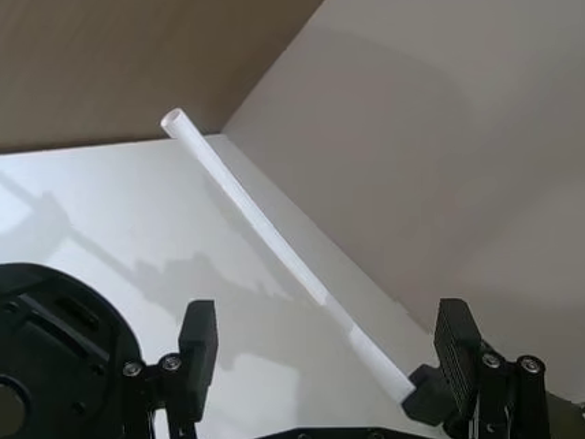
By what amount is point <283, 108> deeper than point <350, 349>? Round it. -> around 7 inches
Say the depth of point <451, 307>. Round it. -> around 7 inches
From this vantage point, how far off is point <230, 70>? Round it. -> around 24 inches
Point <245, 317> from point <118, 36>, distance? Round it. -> around 10 inches
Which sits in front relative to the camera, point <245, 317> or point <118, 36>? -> point <118, 36>
